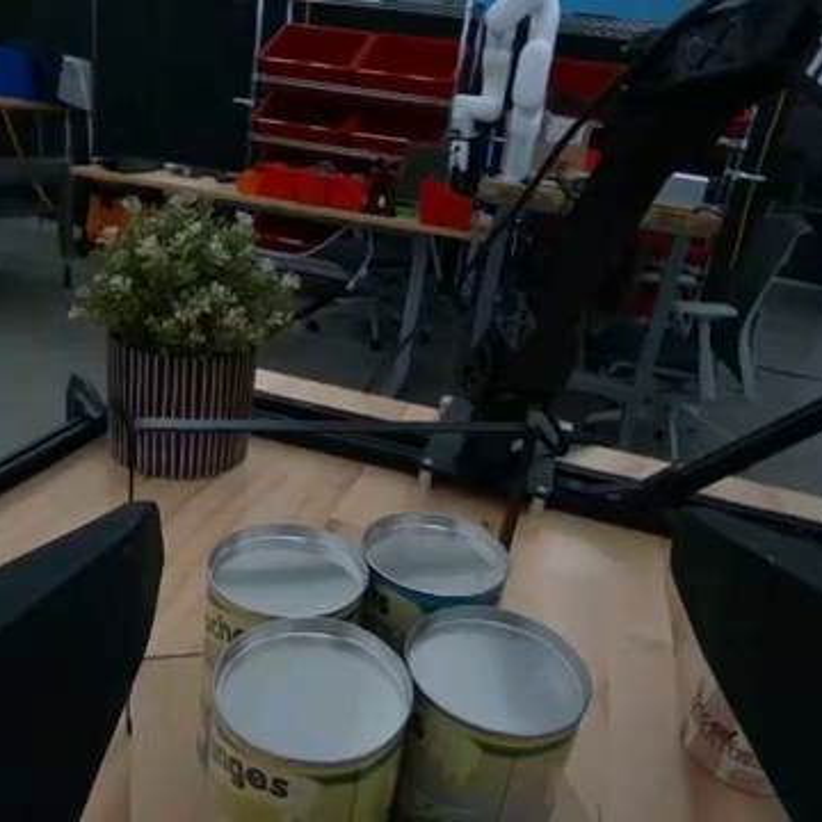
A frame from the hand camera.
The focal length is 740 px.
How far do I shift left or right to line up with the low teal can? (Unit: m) 0.021 metres right.
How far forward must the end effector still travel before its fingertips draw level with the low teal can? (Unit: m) About 0.199 metres.
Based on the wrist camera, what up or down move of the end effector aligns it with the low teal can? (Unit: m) 0.120 metres down.
